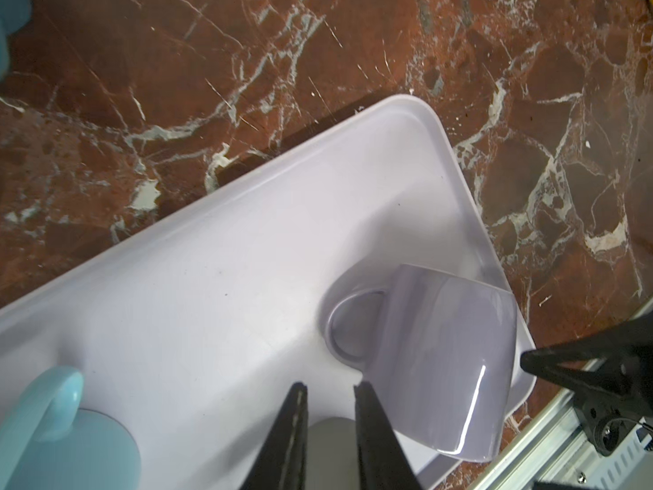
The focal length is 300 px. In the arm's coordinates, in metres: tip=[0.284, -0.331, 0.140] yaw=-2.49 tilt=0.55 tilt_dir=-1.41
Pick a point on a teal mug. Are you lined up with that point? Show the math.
Teal mug: at (58, 450)
Spot straight below the gripper: (280, 306)
Offset right in the picture ≈ -0.117 m
Offset up in the picture ≈ -0.054 m
Picture right, in the arm's axes = (cos(yaw), sin(yaw)) = (cos(-2.49), sin(-2.49)) = (-0.795, -0.606)
Picture up, in the arm's axes = (-sin(yaw), cos(yaw)) = (0.606, -0.795)
Move = offset right · picture right + offset up · picture up = -0.117 · (-0.795, -0.606) + (-0.054) · (0.606, -0.795) = (0.060, 0.114) m
New position = tip + move = (0.284, -0.331) + (0.060, 0.114) = (0.344, -0.217) m
Distance to move = √(0.060² + 0.114²) = 0.129 m
Lined up (within 0.02 m)? 0.129 ≥ 0.02, so no
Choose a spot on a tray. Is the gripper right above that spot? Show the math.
Tray: at (183, 320)
Spot straight below the gripper: (280, 306)
Offset right in the picture ≈ -0.064 m
Offset up in the picture ≈ -0.004 m
Picture right, in the arm's axes = (cos(yaw), sin(yaw)) = (cos(-2.49), sin(-2.49)) = (-0.795, -0.606)
Picture up, in the arm's axes = (-sin(yaw), cos(yaw)) = (0.606, -0.795)
Move = offset right · picture right + offset up · picture up = -0.064 · (-0.795, -0.606) + (-0.004) · (0.606, -0.795) = (0.048, 0.042) m
New position = tip + move = (0.284, -0.331) + (0.048, 0.042) = (0.332, -0.289) m
Distance to move = √(0.048² + 0.042²) = 0.064 m
Lined up (within 0.02 m)? 0.064 ≥ 0.02, so no
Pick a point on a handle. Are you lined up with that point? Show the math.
Handle: at (31, 420)
Spot straight below the gripper: (280, 306)
Offset right in the picture ≈ -0.117 m
Offset up in the picture ≈ -0.029 m
Picture right, in the arm's axes = (cos(yaw), sin(yaw)) = (cos(-2.49), sin(-2.49)) = (-0.795, -0.606)
Picture up, in the arm's axes = (-sin(yaw), cos(yaw)) = (0.606, -0.795)
Move = offset right · picture right + offset up · picture up = -0.117 · (-0.795, -0.606) + (-0.029) · (0.606, -0.795) = (0.075, 0.094) m
New position = tip + move = (0.284, -0.331) + (0.075, 0.094) = (0.359, -0.237) m
Distance to move = √(0.075² + 0.094²) = 0.120 m
Lined up (within 0.02 m)? 0.120 ≥ 0.02, so no
